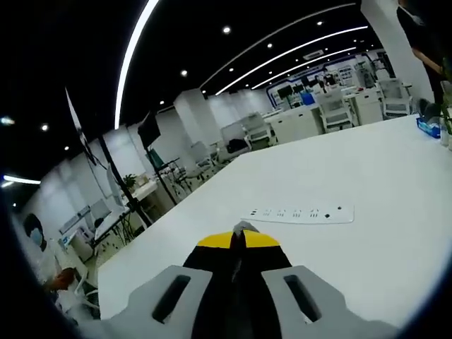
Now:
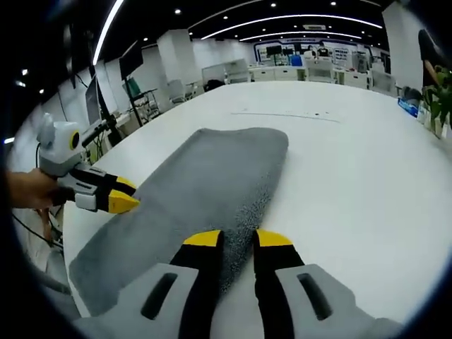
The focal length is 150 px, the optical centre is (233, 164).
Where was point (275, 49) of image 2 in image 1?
[285, 90]
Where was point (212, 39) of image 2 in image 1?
[226, 93]
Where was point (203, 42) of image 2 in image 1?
[218, 97]
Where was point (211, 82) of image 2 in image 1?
[232, 143]
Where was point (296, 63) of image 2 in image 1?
[309, 102]
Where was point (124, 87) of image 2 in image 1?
[147, 157]
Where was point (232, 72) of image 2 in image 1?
[250, 127]
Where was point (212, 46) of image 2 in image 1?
[228, 100]
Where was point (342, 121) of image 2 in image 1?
[355, 220]
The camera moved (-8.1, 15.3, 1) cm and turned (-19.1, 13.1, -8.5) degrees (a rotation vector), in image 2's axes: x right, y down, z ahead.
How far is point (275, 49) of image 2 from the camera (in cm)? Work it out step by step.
Match in image 1: (285, 90)
Lens distortion: too large to triangulate
Depth by eye ≈ 416.9 cm
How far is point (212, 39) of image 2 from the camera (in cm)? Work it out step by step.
Match in image 1: (226, 93)
Lens distortion: too large to triangulate
Depth by eye ≈ 447.5 cm
